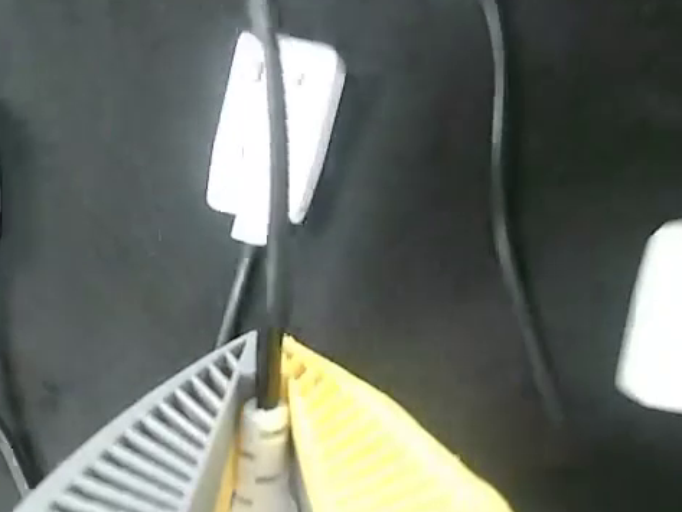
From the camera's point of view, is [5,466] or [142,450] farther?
[5,466]

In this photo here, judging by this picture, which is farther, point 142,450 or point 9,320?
point 9,320

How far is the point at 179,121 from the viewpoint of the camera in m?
0.209

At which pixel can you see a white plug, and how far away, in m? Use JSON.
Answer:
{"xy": [257, 468], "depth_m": 0.116}

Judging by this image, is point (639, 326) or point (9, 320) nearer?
point (639, 326)

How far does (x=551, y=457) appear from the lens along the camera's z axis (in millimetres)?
211

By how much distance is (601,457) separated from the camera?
0.210m

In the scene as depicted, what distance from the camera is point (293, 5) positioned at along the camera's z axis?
20.3 centimetres

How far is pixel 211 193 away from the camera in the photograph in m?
0.196

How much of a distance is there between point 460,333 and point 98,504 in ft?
0.471

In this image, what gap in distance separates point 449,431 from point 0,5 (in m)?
0.202

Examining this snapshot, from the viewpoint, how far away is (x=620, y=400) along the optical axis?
0.685 ft

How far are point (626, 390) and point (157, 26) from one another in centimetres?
18.5

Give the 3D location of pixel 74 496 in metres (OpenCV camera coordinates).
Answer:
(-0.035, 0.031, 0.084)

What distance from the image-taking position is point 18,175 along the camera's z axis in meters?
0.214

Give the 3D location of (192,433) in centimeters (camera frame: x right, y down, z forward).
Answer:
(-2.2, 2.7, 9.8)

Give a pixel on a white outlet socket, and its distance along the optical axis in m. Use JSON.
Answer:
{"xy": [244, 143], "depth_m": 0.190}

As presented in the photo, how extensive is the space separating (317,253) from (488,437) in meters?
0.079

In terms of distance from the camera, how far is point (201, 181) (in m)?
0.210
